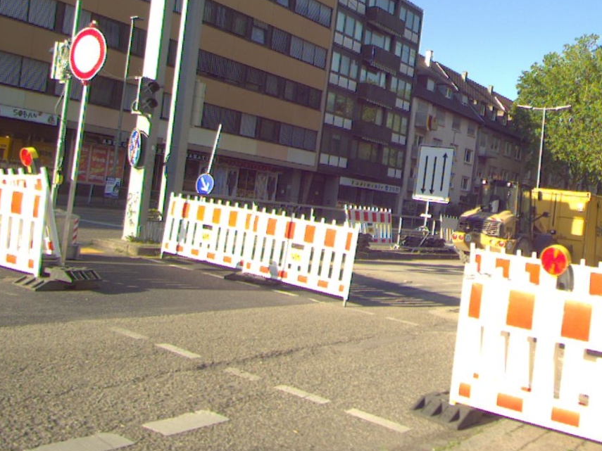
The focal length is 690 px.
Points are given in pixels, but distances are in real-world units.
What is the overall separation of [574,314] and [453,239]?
14.8 meters

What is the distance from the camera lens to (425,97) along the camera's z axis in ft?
197

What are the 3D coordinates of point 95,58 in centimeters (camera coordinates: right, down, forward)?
(-230, -185, 853)

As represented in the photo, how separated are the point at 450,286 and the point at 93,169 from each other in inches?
1102

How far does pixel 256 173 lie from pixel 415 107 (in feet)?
61.3

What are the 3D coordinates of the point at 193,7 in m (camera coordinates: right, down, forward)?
(-1.94, -3.90, 13.41)

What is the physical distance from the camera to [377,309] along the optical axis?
9644 mm

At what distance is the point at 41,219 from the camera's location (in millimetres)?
8537

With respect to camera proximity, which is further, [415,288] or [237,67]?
[237,67]

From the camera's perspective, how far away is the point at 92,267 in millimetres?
10570

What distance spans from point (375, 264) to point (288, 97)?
107ft

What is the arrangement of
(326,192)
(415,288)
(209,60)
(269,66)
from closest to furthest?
(415,288) < (209,60) < (269,66) < (326,192)

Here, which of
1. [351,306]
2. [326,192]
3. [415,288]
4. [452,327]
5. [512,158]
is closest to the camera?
[452,327]

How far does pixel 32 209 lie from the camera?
28.6 feet

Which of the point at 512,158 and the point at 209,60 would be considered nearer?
the point at 209,60

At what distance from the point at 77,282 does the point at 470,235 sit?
1240 centimetres

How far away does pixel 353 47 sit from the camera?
51406 mm

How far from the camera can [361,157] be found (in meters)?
54.2

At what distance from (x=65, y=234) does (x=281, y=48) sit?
36.7 m

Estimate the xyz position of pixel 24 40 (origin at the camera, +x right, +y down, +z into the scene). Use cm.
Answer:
(-1191, -795, 3350)

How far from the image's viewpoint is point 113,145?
37.6 metres

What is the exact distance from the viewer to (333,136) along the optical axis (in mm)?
50965

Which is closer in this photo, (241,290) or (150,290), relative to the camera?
(150,290)
